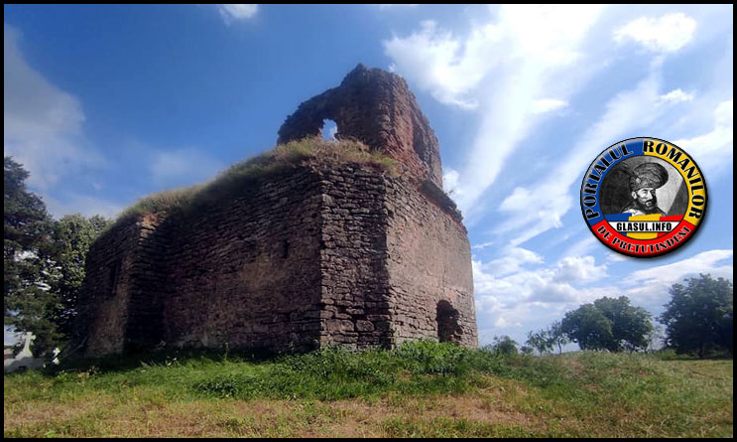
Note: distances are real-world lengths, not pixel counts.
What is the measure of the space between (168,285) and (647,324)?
106 feet

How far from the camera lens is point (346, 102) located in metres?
12.3

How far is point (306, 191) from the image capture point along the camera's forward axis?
9.02m

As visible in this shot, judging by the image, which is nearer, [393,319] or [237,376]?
[237,376]

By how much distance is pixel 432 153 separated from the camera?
14.2 metres

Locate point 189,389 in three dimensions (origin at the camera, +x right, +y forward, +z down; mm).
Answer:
(-2748, 6238, 2596)

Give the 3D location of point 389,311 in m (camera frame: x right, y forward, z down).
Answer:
(0.42, 8.16, 1.82)

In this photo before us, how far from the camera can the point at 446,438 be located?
4.25 m

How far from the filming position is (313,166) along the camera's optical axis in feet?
30.3

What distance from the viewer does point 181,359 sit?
8500mm

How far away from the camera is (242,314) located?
9.05m

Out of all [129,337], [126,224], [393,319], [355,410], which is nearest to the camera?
[355,410]

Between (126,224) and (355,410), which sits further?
(126,224)

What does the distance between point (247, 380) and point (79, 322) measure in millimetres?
9197

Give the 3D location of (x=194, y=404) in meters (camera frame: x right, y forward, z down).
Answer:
(-2.32, 5.42, 2.45)

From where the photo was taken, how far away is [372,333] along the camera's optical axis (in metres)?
8.01

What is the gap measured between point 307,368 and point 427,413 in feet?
8.11

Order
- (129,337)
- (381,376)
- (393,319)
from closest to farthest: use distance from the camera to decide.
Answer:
1. (381,376)
2. (393,319)
3. (129,337)

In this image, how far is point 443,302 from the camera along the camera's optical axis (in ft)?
35.7

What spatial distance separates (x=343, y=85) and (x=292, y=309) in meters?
7.58

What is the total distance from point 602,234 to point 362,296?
4442 millimetres

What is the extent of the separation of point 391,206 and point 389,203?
0.09 metres

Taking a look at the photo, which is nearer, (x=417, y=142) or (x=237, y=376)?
(x=237, y=376)
